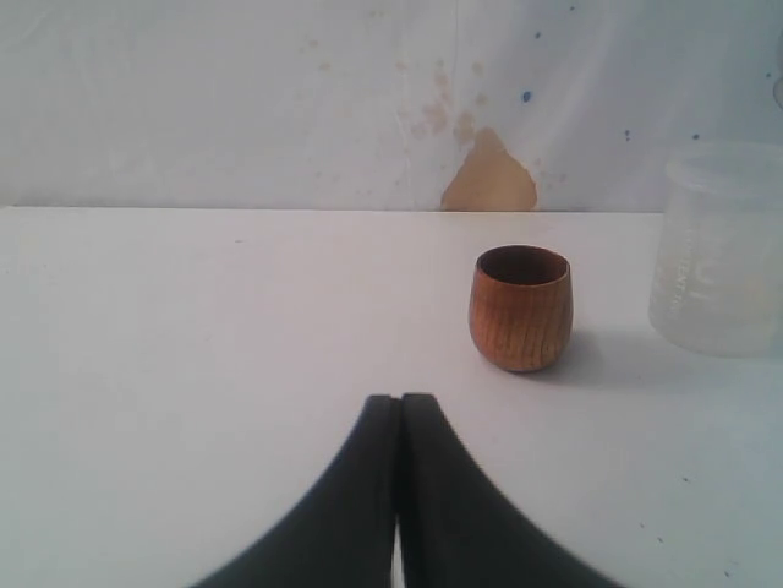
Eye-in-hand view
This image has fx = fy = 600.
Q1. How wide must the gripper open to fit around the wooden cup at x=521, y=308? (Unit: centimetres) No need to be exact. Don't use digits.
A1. Seven centimetres

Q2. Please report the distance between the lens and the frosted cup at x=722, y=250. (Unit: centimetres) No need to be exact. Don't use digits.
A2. Forty-three centimetres

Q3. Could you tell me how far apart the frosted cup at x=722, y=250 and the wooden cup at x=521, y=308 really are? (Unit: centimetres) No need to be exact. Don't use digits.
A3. Fifteen centimetres

